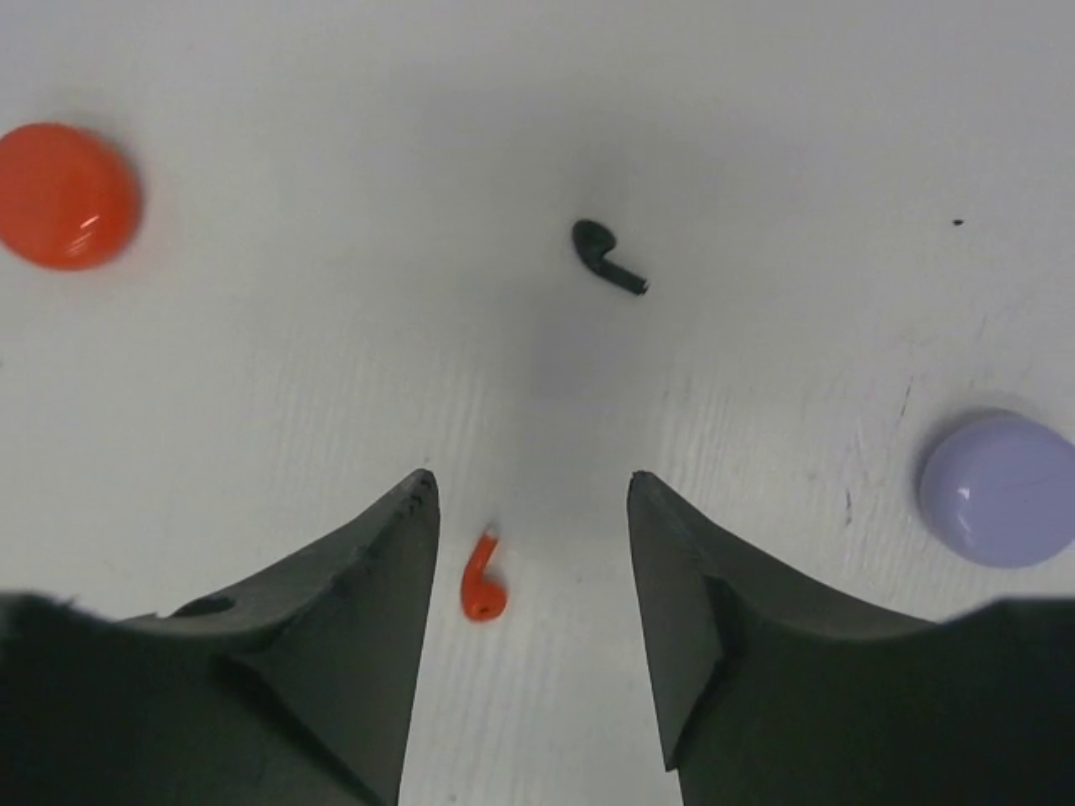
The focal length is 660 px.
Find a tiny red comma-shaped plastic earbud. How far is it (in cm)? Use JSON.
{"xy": [482, 580], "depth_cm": 23.9}
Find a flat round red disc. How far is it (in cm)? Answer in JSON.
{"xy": [64, 193], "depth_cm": 21.6}
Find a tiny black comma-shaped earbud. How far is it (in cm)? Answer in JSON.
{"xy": [595, 244], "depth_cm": 21.9}
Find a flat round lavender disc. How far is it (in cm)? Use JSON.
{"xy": [1000, 487], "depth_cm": 20.7}
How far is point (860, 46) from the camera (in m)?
0.213
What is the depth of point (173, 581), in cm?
24.8
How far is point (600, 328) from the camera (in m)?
0.227
